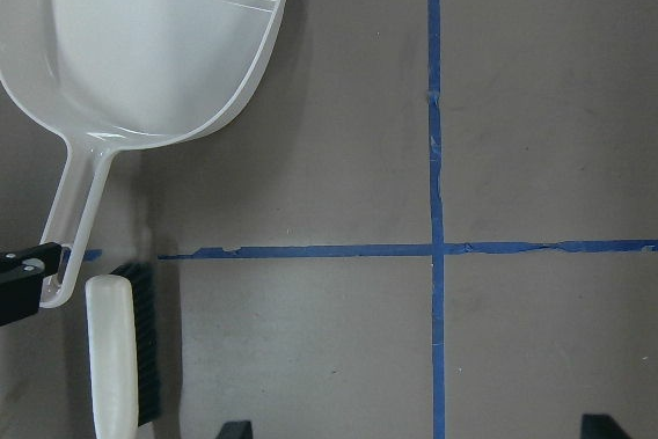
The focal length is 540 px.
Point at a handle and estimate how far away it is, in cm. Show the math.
Position in the image: (78, 196)
Endpoints: (48, 307), (91, 146)
Size in the image = sqrt((91 - 48)^2 + (307 - 146)^2) = 167 px
True size ≈ 12.6 cm
Distance from the camera = focal length * true size / size in the image = 540 * 12.6 / 167 = 40.7 cm
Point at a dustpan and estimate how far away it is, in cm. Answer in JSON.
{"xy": [130, 53], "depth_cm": 46.6}
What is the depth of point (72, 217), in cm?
40.9
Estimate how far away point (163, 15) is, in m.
0.46
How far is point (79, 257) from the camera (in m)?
0.41
